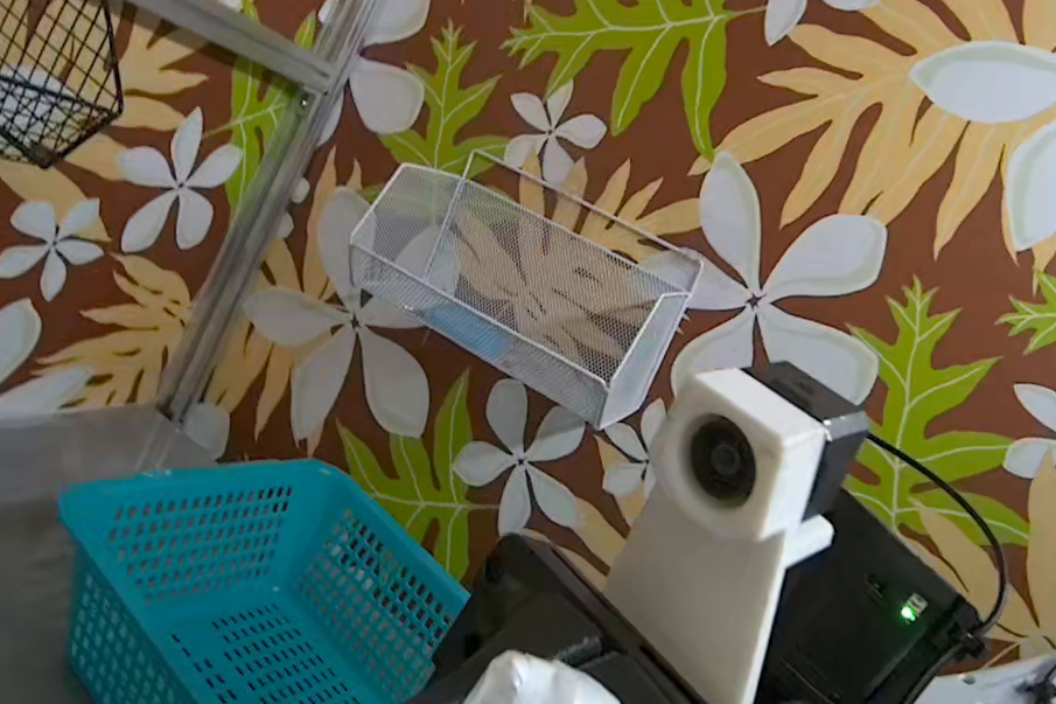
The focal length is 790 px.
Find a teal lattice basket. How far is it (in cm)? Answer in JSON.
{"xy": [261, 600], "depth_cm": 66.4}
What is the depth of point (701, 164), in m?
0.715
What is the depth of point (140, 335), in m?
0.832
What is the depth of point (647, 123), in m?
0.735
